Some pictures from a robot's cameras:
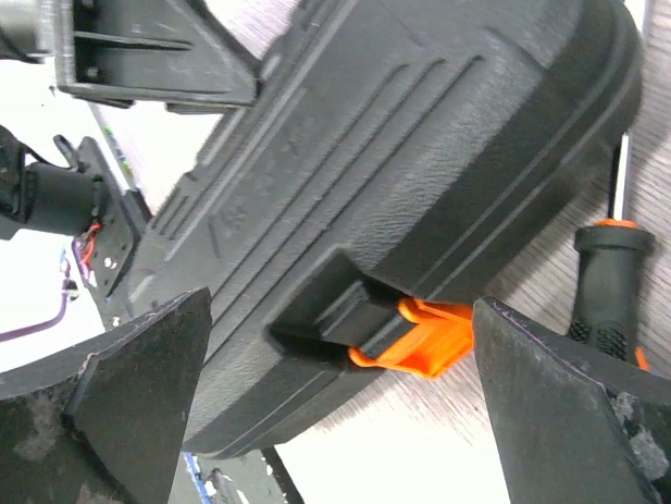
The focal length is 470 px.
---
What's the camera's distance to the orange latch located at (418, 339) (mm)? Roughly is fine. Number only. 178
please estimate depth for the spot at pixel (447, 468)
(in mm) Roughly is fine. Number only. 200
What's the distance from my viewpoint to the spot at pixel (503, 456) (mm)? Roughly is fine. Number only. 119
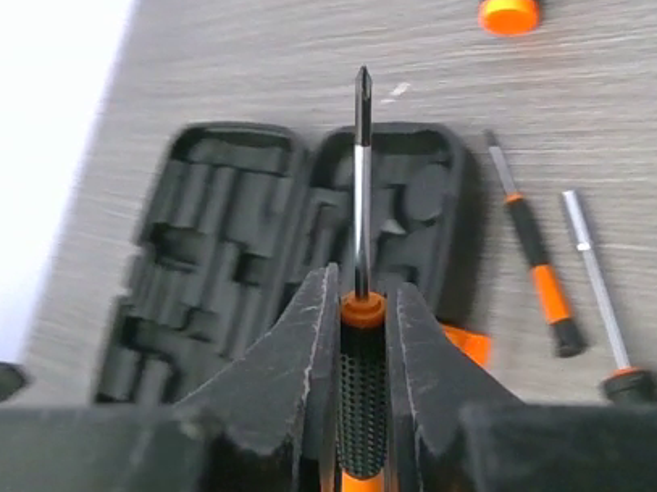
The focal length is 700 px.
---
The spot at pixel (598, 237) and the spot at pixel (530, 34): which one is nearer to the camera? spot at pixel (598, 237)
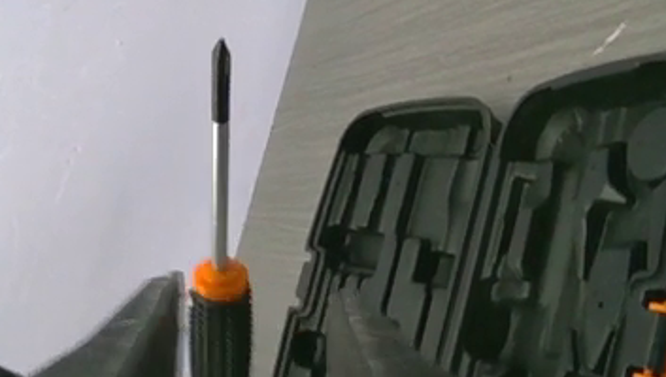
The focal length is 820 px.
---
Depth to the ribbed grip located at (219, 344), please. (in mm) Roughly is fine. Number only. 163
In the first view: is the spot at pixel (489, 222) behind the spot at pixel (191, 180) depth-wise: nope
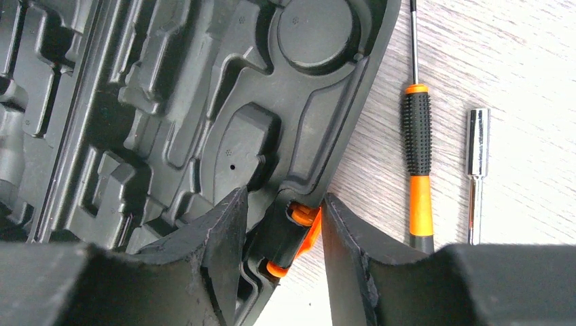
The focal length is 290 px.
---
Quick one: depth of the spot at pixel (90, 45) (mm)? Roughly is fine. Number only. 168
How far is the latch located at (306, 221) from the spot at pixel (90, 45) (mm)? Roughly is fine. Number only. 159
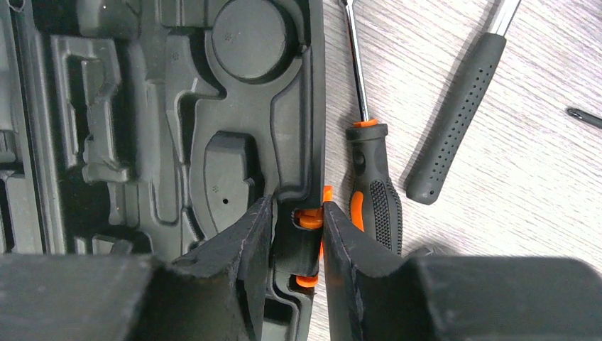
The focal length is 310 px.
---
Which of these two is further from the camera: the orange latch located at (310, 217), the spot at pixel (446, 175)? spot at pixel (446, 175)
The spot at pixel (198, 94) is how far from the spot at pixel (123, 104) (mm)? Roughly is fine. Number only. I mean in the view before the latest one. 49
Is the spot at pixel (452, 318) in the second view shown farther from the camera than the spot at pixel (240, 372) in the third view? yep
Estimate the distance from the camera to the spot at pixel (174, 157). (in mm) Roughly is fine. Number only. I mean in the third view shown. 835
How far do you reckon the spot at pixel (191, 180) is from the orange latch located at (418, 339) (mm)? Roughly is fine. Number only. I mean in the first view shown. 144
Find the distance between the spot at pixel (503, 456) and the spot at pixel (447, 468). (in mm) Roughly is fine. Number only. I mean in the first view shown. 92
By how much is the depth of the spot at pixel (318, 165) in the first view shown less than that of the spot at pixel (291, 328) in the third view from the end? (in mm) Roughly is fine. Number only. 397
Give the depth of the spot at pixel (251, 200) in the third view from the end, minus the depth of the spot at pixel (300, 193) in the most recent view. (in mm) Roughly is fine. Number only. 683
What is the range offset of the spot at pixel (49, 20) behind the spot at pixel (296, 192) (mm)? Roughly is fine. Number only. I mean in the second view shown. 310
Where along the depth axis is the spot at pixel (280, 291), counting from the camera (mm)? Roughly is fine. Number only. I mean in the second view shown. 464
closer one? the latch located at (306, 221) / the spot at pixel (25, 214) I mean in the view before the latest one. latch located at (306, 221)
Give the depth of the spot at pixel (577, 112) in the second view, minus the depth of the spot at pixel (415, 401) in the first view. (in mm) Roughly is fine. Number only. 164
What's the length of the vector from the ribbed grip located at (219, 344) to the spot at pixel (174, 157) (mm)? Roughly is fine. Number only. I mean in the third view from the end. 690
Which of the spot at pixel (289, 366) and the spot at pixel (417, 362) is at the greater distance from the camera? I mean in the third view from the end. spot at pixel (289, 366)
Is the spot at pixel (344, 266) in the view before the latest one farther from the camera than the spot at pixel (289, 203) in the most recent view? nope
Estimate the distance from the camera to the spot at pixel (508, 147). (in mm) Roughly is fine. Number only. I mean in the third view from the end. 462
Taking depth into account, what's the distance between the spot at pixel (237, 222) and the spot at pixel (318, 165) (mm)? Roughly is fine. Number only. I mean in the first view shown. 53
